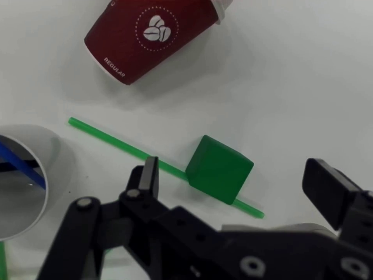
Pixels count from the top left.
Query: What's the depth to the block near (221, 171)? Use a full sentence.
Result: The photo places the block near (221, 171) at a depth of 10.4 inches.
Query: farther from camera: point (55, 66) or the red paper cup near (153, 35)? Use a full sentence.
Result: For point (55, 66) versus the red paper cup near (153, 35), the deeper object is point (55, 66).
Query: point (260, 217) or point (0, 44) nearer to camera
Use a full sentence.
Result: Of point (260, 217) and point (0, 44), the lower depth value goes to point (0, 44).
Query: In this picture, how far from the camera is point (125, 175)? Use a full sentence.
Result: The range from the camera to point (125, 175) is 12.1 inches.
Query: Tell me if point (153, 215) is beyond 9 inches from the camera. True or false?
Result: False.
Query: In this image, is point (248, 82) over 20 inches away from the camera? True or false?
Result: False.
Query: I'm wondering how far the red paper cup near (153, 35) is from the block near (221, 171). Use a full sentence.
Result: distance from the block near (221, 171) to the red paper cup near (153, 35) is roughly 5.5 inches
